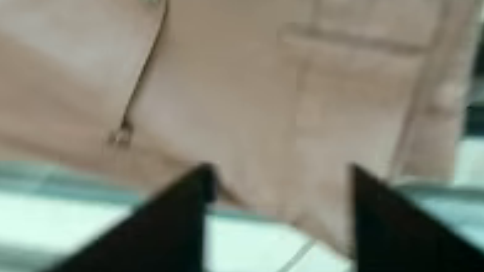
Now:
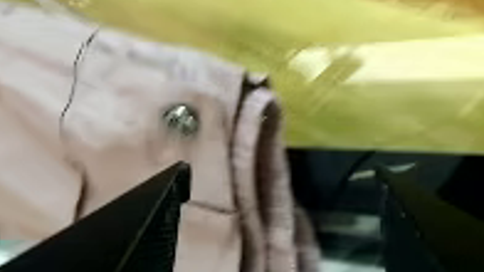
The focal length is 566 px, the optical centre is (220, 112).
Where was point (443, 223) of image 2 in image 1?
on the gripper
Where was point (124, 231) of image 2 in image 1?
on the gripper
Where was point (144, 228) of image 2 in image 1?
on the gripper
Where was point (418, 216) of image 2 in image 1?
on the gripper
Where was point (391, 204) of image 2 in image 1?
on the gripper
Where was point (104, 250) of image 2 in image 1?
on the gripper
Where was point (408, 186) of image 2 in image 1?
on the gripper
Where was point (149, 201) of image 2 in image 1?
on the gripper
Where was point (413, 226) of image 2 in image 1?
on the gripper
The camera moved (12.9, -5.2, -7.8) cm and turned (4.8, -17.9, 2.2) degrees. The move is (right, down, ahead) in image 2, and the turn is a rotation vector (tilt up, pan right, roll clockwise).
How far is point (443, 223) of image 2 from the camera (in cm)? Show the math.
Same point in image 1: it moves with the camera, so can't triangulate
Depth by eye ≈ 11.9 cm
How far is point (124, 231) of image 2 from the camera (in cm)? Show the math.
Same point in image 1: it moves with the camera, so can't triangulate
Depth by eye ≈ 11.5 cm
